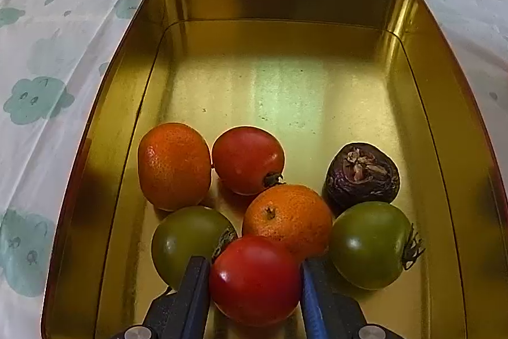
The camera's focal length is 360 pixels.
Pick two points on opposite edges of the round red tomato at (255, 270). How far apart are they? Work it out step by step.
Physical span ≈ 3.0 cm
Edge pixels: (255, 235), (255, 325)
Apparent span = 325 - 235 = 90 px
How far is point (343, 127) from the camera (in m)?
0.199
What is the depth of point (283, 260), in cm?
11.2
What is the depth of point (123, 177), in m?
0.181
